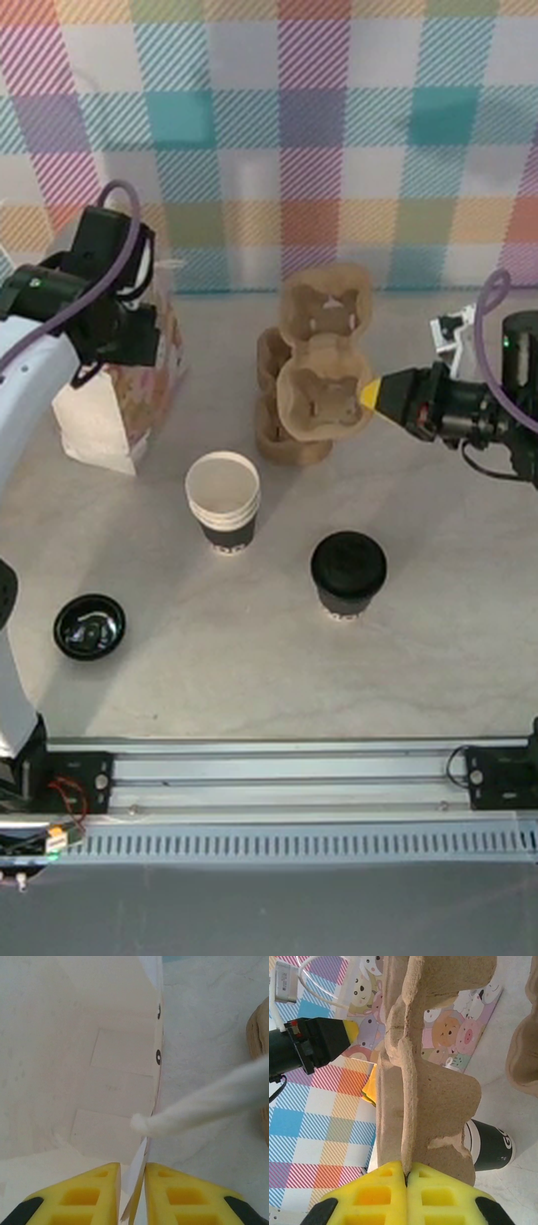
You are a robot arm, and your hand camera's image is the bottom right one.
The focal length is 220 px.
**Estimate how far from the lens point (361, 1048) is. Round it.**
Roughly 37 cm from the viewpoint.

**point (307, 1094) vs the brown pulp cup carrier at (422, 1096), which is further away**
Looks like point (307, 1094).

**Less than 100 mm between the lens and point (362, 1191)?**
yes

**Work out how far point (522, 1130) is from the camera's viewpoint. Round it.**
33 cm, roughly.

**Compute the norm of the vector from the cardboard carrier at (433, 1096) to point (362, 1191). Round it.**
About 5 cm apart.

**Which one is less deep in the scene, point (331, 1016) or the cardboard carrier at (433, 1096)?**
The cardboard carrier at (433, 1096).

